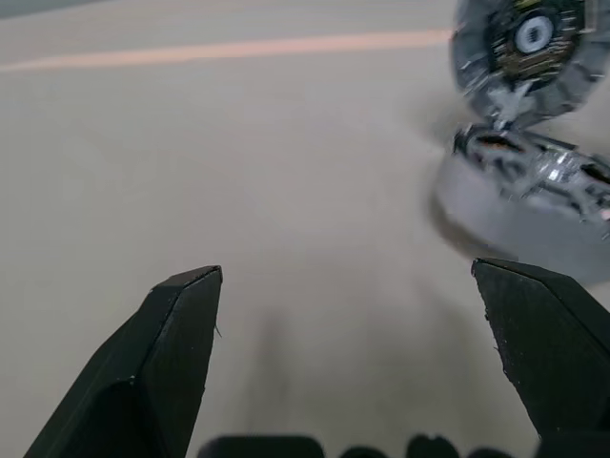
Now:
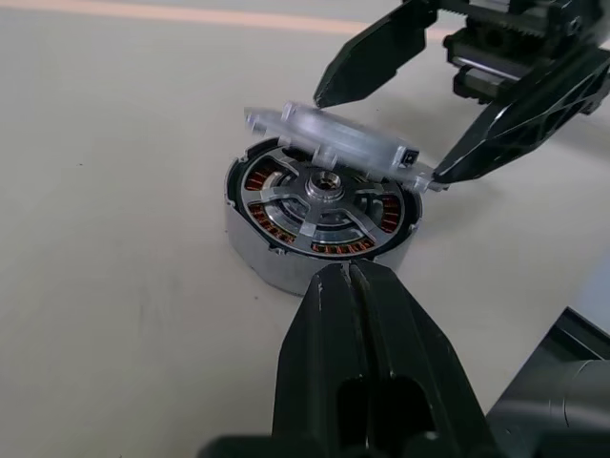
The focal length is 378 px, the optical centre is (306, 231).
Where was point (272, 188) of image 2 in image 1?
moved
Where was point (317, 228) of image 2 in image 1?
moved
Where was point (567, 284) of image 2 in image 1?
out of view
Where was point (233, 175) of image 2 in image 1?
moved
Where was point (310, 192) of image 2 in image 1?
moved
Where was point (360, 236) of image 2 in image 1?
moved
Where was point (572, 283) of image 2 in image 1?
out of view
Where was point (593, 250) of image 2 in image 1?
out of view
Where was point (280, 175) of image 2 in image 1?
moved
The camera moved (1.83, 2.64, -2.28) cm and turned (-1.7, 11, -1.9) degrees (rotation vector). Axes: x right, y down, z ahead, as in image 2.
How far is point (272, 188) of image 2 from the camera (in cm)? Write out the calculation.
Same point in image 1: it moved, so can't triangulate
Depth by eye ≈ 16.1 cm
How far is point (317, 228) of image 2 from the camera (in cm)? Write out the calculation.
Same point in image 1: it moved, so can't triangulate
Depth by eye ≈ 15.0 cm
